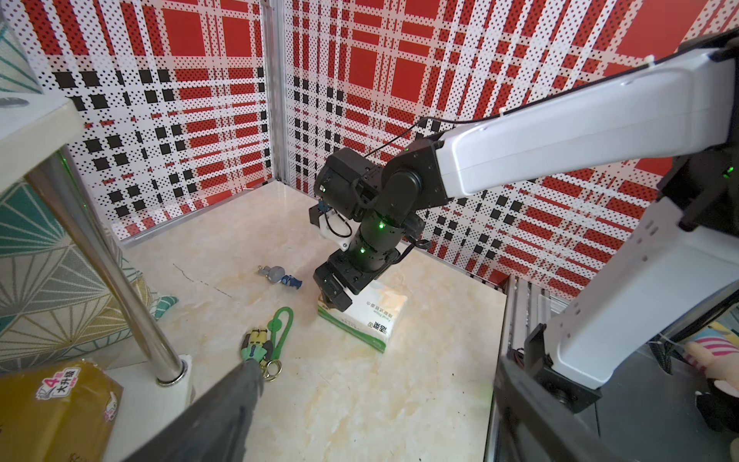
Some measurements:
* **the point at (x=214, y=148) z-depth:** 25.8 inches
* **estimated depth of the point at (x=193, y=336):** 15.9 inches
* **depth reading for the point at (x=593, y=254):** 21.1 inches
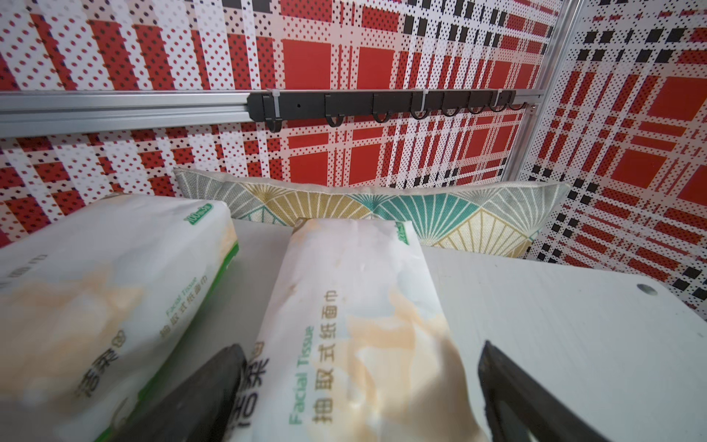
* **the point at (x=386, y=140) z-depth:** 18.8 inches
* **estimated depth of the point at (x=315, y=313):** 4.1 inches
* **depth reading for the point at (x=433, y=322):** 4.1 inches
